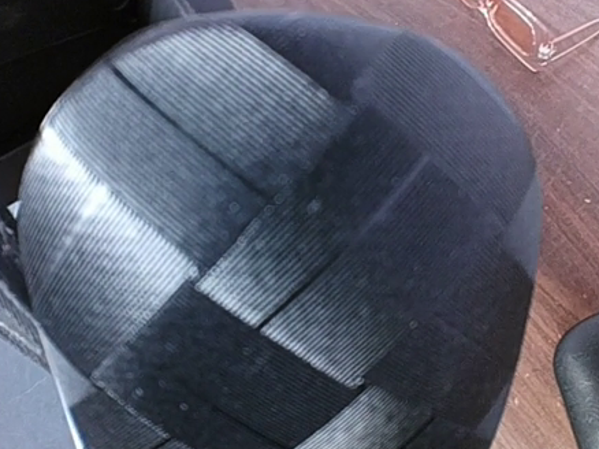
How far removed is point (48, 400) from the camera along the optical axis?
38.9cm

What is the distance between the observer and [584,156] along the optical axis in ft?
0.877

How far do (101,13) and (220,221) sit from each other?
8.7 centimetres

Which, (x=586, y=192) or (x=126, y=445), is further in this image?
(x=586, y=192)

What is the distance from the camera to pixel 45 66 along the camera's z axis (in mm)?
106

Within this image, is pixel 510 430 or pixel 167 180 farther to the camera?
pixel 510 430

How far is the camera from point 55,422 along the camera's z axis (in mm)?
376

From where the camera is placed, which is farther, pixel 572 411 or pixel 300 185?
pixel 572 411

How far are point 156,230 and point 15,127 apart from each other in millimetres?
94

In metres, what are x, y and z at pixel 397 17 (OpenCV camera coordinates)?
(0.086, -0.182, 0.374)

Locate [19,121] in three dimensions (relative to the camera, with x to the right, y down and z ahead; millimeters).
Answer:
(-78, -29, 111)

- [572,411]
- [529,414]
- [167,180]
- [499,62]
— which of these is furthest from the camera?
[499,62]

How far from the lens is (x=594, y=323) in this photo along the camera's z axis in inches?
8.31

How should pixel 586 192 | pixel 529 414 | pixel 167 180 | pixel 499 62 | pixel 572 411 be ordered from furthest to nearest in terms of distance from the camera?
pixel 499 62
pixel 586 192
pixel 529 414
pixel 572 411
pixel 167 180

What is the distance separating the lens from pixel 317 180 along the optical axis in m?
0.050

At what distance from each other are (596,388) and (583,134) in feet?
0.552

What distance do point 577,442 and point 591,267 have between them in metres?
0.106

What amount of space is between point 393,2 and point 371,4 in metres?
0.021

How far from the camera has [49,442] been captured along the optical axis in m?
0.371

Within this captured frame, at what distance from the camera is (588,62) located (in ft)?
0.937

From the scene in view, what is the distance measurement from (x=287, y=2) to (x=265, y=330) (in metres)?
0.458

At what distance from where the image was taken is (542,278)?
0.844 ft

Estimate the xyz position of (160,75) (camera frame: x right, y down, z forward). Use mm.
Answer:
(-15, -16, 48)
